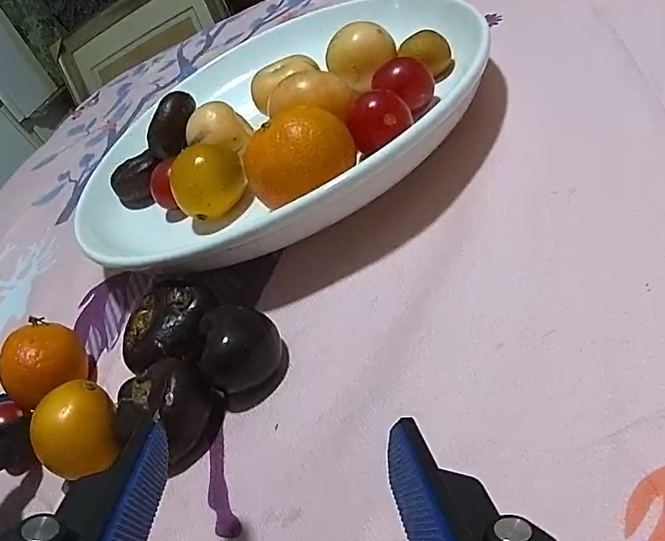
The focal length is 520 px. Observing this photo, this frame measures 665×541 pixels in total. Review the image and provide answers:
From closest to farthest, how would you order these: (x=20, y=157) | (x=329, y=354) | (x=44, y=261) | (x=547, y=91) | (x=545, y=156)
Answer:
(x=329, y=354)
(x=545, y=156)
(x=547, y=91)
(x=44, y=261)
(x=20, y=157)

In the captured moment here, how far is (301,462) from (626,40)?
0.264 m

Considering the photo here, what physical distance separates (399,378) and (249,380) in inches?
2.02

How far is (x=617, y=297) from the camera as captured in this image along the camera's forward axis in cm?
14.0

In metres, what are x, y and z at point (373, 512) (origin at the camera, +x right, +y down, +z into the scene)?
(0.012, 0.065, 0.129)

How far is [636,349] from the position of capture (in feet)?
0.414

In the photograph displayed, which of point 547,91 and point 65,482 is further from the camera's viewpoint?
point 547,91

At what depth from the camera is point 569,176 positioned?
0.183 meters

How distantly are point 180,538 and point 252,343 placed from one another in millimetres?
71

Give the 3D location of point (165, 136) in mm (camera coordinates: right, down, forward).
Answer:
(-91, -76, 271)

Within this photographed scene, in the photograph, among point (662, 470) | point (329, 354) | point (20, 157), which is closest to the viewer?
point (662, 470)

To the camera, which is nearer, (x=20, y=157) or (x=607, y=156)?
(x=607, y=156)

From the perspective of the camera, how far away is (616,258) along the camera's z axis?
0.149 meters

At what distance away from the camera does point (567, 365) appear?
0.440 feet

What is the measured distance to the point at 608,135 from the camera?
188mm

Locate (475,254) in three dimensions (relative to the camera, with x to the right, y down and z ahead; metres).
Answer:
(0.051, -0.006, 0.178)

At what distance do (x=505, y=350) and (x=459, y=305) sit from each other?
0.025m

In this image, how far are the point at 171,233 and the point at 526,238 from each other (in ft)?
0.588

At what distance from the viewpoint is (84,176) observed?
43.6 centimetres

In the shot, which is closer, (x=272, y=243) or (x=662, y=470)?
(x=662, y=470)

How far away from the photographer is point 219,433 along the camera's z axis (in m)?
0.172

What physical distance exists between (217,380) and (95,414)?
4.9 cm

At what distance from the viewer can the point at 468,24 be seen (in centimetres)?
24.5
